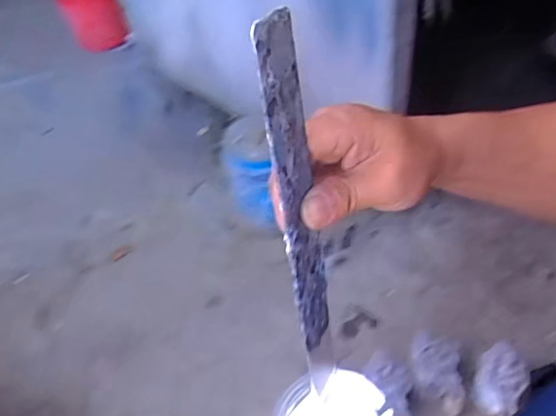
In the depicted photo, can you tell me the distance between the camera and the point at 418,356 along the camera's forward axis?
4.326 feet

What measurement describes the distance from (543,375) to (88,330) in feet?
4.78

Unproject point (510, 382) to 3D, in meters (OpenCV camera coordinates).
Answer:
(0.557, 0.417, 1.244)

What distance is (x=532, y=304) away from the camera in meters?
1.63

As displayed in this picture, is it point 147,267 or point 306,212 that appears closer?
point 306,212

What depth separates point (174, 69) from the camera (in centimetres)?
252.9

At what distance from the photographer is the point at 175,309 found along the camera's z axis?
168.8 centimetres

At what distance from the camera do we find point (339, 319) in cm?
160.4

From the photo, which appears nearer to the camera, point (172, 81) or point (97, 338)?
point (97, 338)

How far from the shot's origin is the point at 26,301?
1736 millimetres

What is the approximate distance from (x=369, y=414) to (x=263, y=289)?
50.95 inches

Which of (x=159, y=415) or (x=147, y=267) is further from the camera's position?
(x=147, y=267)

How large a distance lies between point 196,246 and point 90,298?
15.70 inches

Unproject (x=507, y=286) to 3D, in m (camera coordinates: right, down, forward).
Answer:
(0.733, 0.252, 1.652)

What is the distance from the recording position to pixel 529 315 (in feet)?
5.28

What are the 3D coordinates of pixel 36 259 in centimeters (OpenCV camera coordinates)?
(-96.2, 20.4, 213.2)

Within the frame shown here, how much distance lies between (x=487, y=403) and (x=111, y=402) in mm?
1027

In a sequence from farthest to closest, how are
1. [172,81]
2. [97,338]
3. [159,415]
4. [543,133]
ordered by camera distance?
[172,81]
[97,338]
[159,415]
[543,133]

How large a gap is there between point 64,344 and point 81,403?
8.09 inches

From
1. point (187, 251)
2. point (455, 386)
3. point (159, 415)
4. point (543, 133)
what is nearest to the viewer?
point (543, 133)

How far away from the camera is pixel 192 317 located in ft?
5.49

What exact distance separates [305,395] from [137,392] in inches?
49.05

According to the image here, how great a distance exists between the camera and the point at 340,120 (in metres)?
0.29
